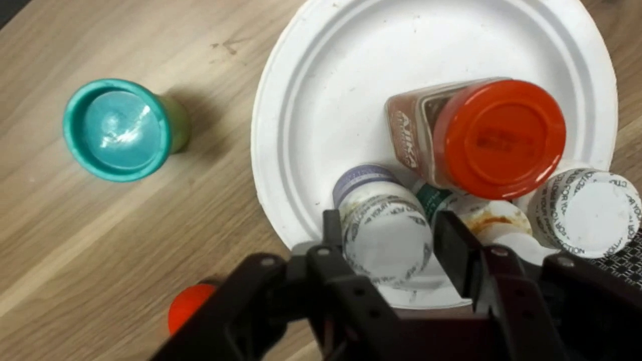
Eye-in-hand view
| true width of the teal lid | 5.1 centimeters. |
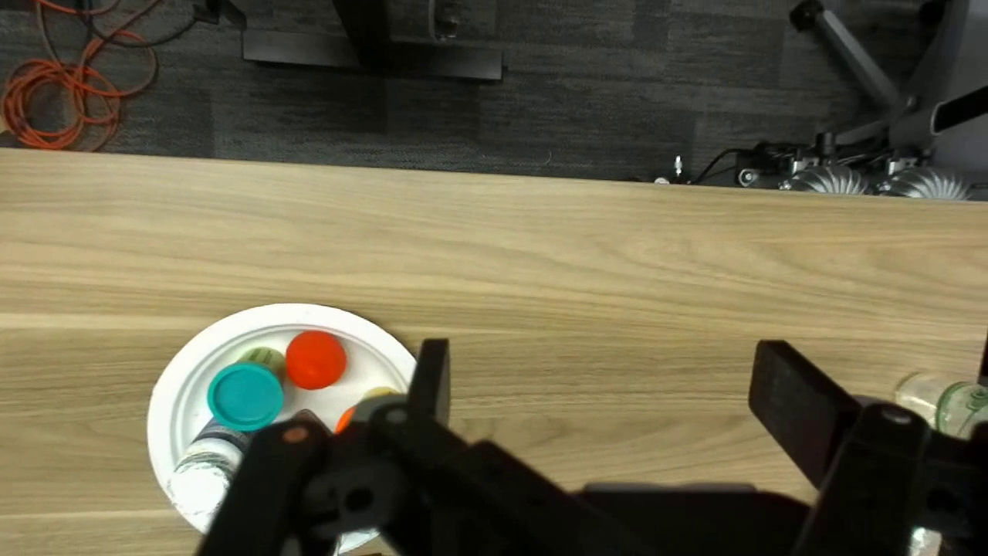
| true width of the orange cap near x=313, y=354 | 4.5 centimeters. |
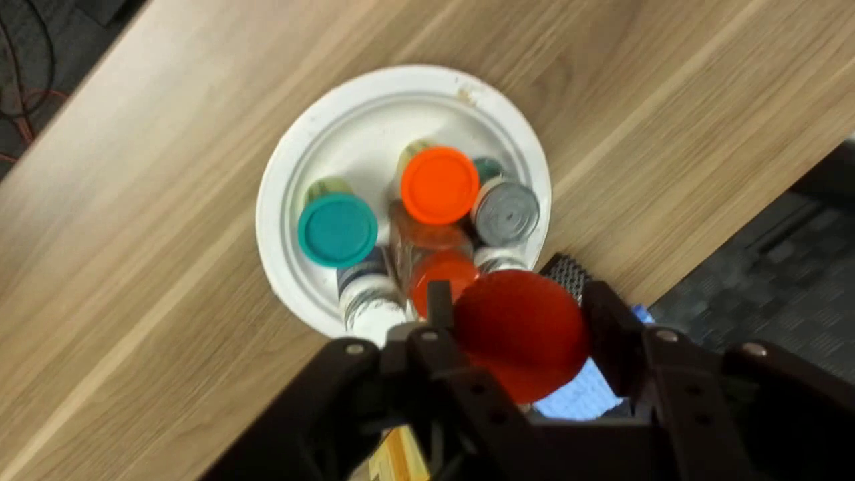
| true width of the orange lid near x=441, y=184 | 5.0 centimeters. |
